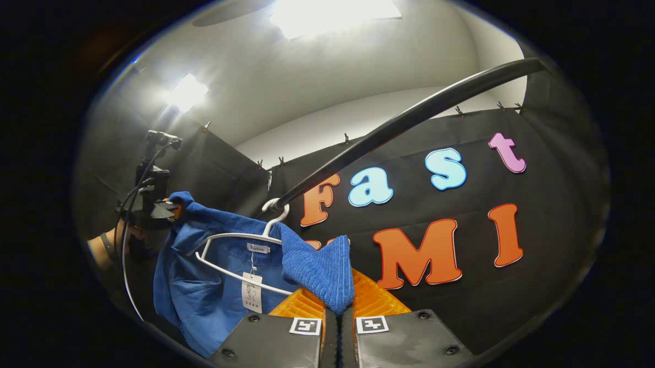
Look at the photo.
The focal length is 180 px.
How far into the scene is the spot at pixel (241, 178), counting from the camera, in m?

1.206 m.

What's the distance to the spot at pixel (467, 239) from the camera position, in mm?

531 mm.

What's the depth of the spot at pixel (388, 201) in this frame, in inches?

32.4 in.

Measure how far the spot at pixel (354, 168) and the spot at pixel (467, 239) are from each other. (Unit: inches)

29.9 in.

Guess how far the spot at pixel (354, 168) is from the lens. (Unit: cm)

103.7 cm.

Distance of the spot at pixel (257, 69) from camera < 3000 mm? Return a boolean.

True

